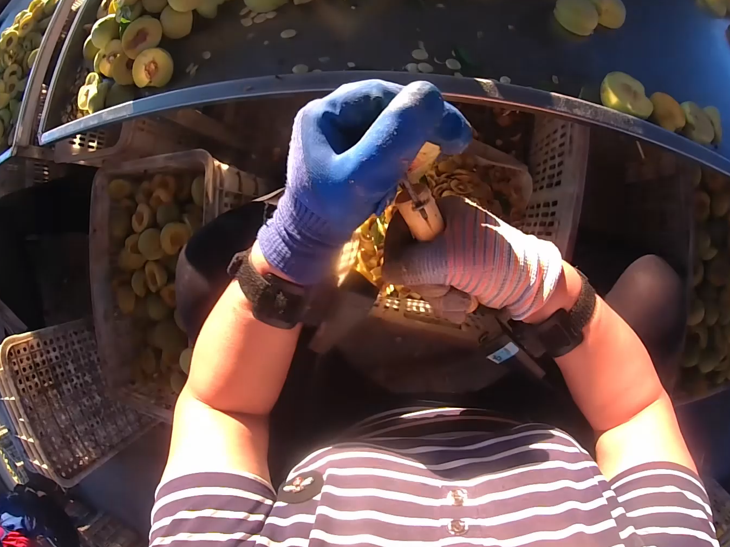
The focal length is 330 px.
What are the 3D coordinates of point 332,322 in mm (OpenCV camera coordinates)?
(-25, 38, 252)

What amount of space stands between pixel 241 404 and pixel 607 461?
32.0 centimetres

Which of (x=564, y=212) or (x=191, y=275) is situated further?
(x=564, y=212)

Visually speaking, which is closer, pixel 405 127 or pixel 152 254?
pixel 405 127

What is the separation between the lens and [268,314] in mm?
222

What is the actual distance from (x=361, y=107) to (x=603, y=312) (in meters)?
0.234

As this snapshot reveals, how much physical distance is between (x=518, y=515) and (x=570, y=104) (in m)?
0.344

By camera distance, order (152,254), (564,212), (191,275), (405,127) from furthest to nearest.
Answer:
(152,254) > (564,212) > (191,275) > (405,127)

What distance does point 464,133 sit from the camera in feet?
0.569

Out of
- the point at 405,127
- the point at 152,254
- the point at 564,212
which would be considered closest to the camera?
the point at 405,127

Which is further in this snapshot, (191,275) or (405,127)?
(191,275)

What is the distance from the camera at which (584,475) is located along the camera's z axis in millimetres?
166

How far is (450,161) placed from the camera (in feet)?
2.074

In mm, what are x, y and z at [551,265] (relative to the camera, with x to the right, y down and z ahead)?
(132, -5, 210)

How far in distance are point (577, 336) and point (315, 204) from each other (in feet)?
0.703

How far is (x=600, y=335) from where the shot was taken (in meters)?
0.211

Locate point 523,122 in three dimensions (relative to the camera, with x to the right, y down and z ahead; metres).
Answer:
(0.352, -0.336, 0.627)

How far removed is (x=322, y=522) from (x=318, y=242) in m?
0.180

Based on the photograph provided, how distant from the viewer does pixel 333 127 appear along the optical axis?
0.163 m

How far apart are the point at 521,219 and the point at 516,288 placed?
1.576ft

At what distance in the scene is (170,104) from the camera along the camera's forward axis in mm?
294

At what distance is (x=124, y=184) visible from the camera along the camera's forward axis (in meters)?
0.572

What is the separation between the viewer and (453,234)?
0.214m
